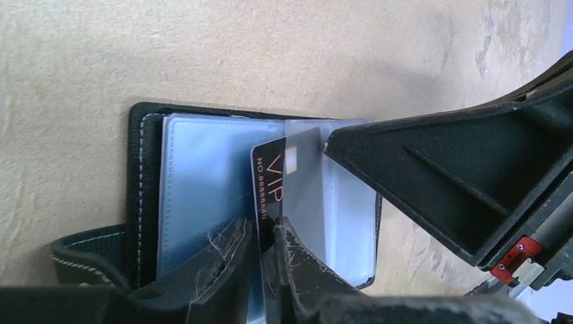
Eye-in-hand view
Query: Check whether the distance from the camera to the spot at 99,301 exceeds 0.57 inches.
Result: yep
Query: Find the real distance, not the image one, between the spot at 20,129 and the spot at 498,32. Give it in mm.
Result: 408 millimeters
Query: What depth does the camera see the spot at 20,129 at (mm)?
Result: 98 millimeters or so.
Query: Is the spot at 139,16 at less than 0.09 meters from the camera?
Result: nope
